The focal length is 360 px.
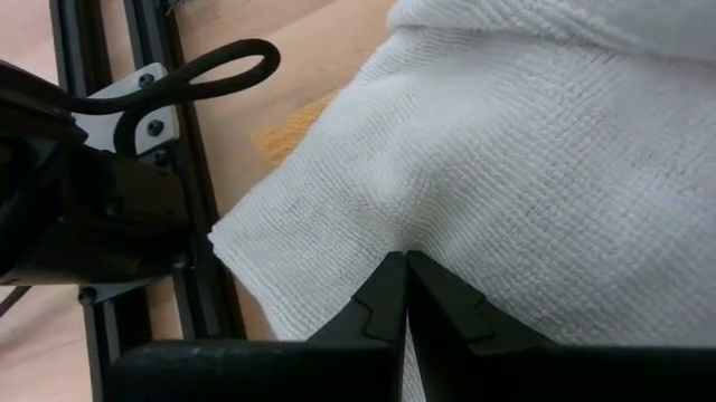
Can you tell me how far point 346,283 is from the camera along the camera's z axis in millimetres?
112

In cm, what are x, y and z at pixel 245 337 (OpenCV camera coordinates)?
(-5.6, 6.5, 17.6)

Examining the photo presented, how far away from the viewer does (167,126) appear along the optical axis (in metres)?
0.188

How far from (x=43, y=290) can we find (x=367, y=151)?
132 mm

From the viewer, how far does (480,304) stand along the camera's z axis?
6.9 centimetres

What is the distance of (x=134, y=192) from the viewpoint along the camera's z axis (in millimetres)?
155

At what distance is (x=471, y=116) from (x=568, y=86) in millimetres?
29

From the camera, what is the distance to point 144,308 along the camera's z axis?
192 mm

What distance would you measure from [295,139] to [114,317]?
12.7 cm

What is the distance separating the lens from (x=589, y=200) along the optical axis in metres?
0.098

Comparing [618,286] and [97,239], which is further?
[97,239]

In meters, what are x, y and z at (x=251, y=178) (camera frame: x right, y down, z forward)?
(-0.060, -0.014, 0.197)

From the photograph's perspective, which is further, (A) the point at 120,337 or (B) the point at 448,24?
(A) the point at 120,337

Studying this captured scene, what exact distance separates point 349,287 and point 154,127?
0.470 ft

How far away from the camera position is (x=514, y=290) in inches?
3.85

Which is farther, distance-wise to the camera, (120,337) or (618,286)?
(120,337)

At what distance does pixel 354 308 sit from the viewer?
68mm

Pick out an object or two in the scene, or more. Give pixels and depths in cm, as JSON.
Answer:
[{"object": "white towel", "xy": [537, 168], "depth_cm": 10.2}]
